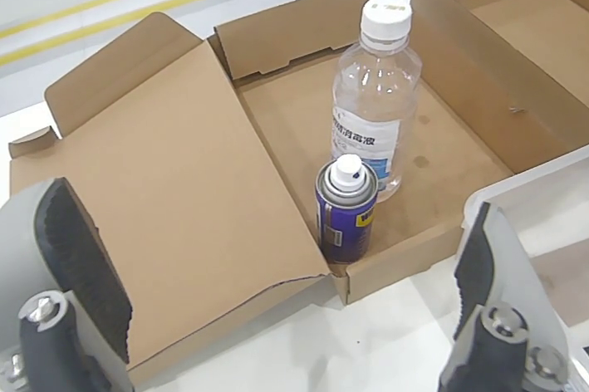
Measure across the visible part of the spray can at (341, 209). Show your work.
Actual size ≈ 3.9 cm
Edges: (317, 209), (373, 209)
Size in the image = 373 - 317 = 56 px
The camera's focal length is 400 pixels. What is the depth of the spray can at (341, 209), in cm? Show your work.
Depth = focal length × actual size / size in the image = 400 × 3.9 / 56 = 27.9 cm
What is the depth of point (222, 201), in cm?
33.0
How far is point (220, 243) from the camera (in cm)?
31.2
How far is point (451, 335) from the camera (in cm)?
30.3
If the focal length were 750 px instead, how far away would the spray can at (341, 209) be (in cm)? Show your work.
Depth = focal length × actual size / size in the image = 750 × 3.9 / 56 = 52.2 cm
